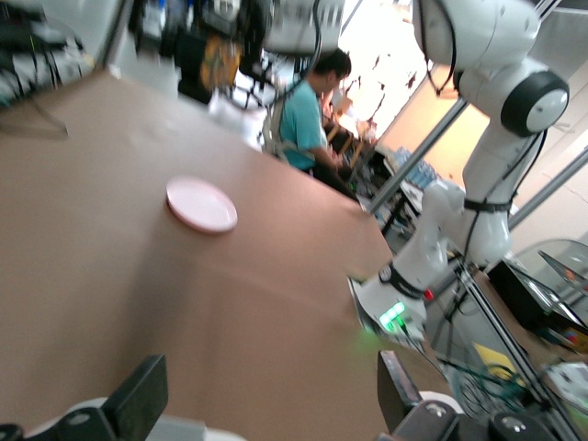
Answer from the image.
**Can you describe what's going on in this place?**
A tilted view shows a brown tabletop with a small pale pink plate on it and a white robot arm mounted at the table's edge, with a green light glowing at its base. Dark gripper parts show along the bottom of the picture, and cables and equipment clutter the surroundings. In the background, a person in a teal shirt is sitting down.

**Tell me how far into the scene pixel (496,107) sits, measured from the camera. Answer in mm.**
584

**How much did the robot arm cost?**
I can't tell the robot arm's price from a photo.

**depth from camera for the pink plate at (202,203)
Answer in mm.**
914

